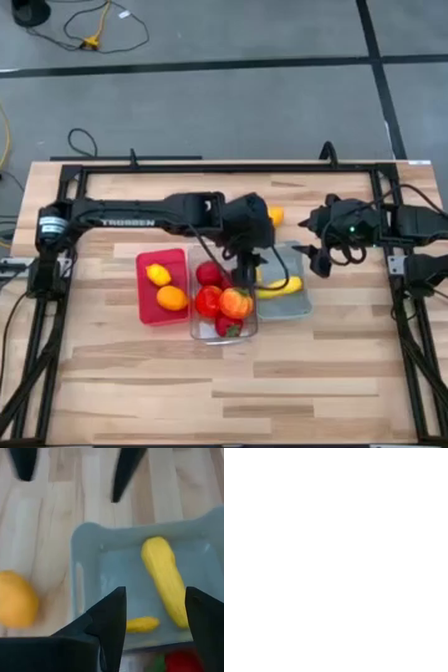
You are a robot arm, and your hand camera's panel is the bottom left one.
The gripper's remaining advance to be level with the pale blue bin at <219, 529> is 169 mm.
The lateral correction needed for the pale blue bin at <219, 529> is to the right.
